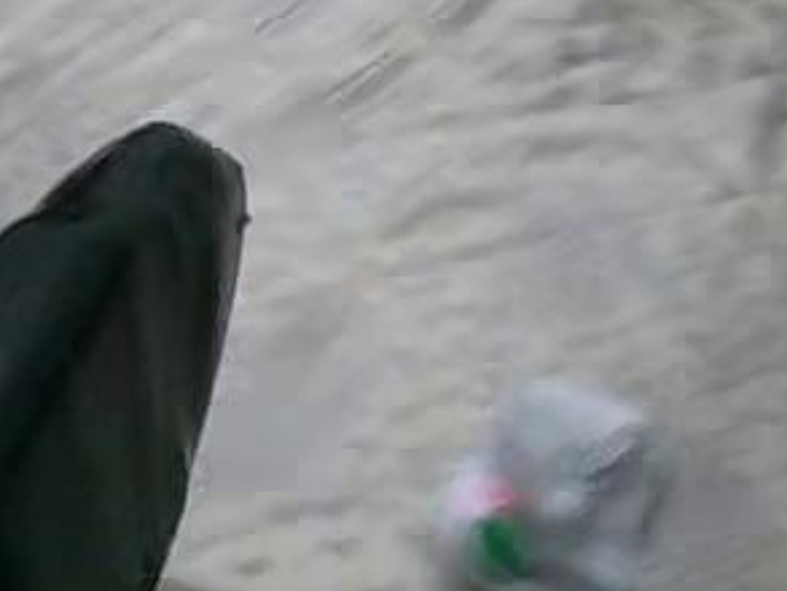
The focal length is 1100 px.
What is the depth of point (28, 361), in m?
0.06
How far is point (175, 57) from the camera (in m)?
0.58
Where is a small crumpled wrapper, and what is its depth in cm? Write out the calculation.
Position in the image: (551, 511)
Opposite edges: (450, 496), (652, 523)
Apparent size = sqrt((652 - 450)^2 + (523 - 496)^2) = 204 px
Actual size ≈ 6.6 cm
Depth = focal length * actual size / apparent size = 1100 * 6.6 / 204 = 35.6 cm
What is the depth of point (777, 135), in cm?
55.7
